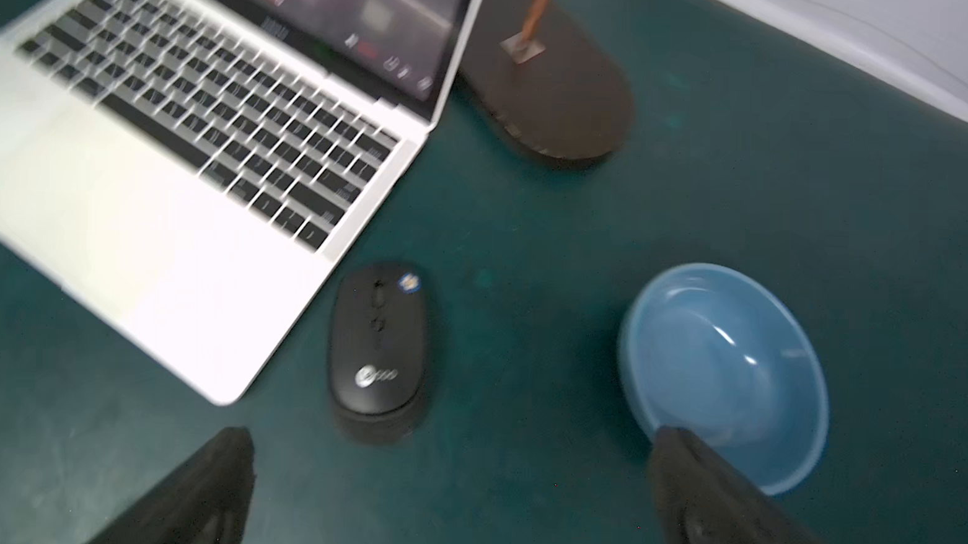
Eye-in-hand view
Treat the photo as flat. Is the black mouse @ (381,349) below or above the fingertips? above
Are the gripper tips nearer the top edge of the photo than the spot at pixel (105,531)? yes
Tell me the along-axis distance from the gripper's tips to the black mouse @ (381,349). 12.0 centimetres
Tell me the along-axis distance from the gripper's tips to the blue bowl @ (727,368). 14.8 centimetres
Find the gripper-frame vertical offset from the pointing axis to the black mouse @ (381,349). 8.2 centimetres down
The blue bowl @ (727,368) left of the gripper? no
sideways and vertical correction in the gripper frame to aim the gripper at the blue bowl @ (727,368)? 19.0 centimetres right, 12.2 centimetres down
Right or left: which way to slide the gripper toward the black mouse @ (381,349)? left
